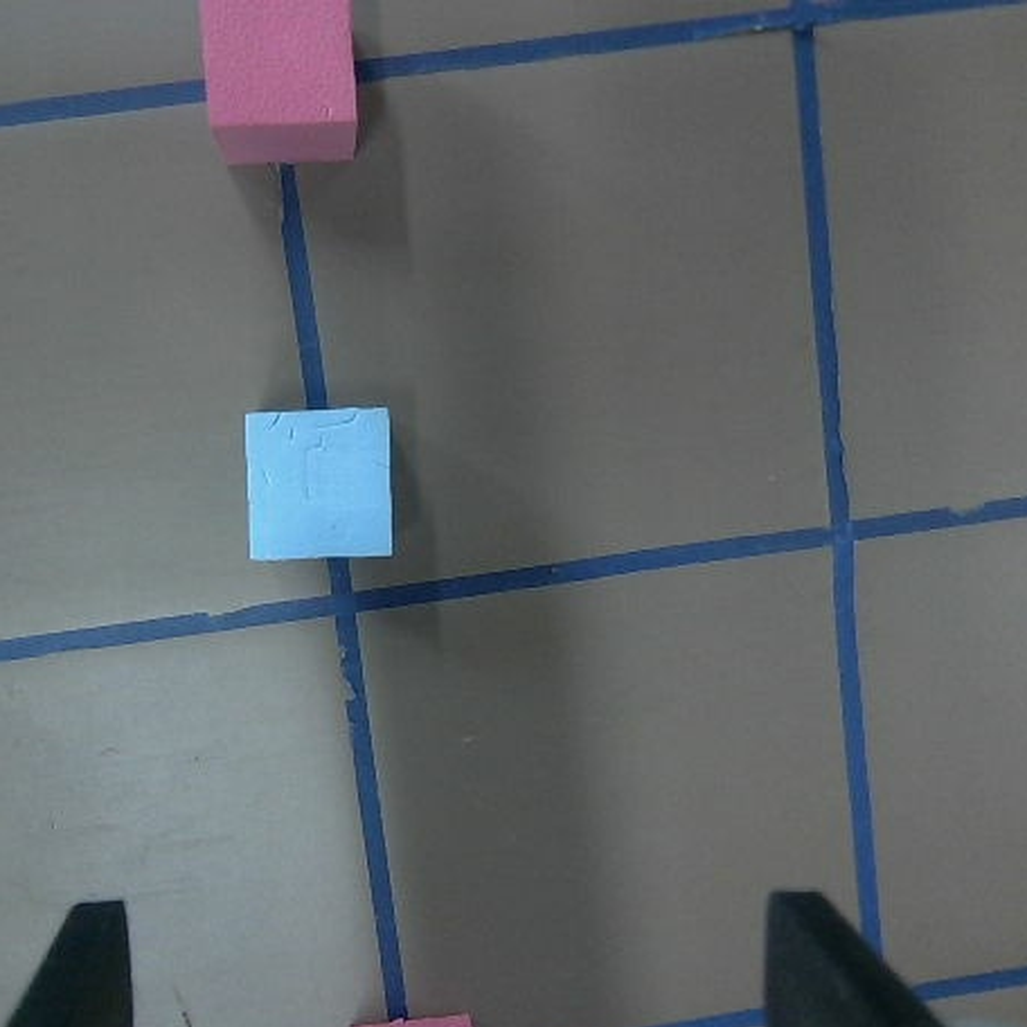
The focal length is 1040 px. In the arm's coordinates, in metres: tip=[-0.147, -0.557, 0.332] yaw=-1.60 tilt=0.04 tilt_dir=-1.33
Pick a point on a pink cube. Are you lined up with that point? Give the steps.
Pink cube: at (275, 55)
Where the gripper would land: (361, 598)
Offset right in the image ≈ -0.034 m
Offset up in the image ≈ 0.226 m
Image right, in the arm's axes = (cos(yaw), sin(yaw)) = (cos(-1.60), sin(-1.60)) = (-0.029, -1.000)
Image up, in the arm's axes = (-sin(yaw), cos(yaw)) = (1.000, -0.029)
Move = offset right × image right + offset up × image up = -0.034 × (-0.029, -1.000) + 0.226 × (1.000, -0.029) = (0.227, 0.027) m
Target = tip + move = (-0.147, -0.557) + (0.227, 0.027) = (0.080, -0.530) m
Distance to move = √(0.227² + 0.027²) = 0.229 m
Lined up (within 0.02 m)? 0.229 ≥ 0.02, so no
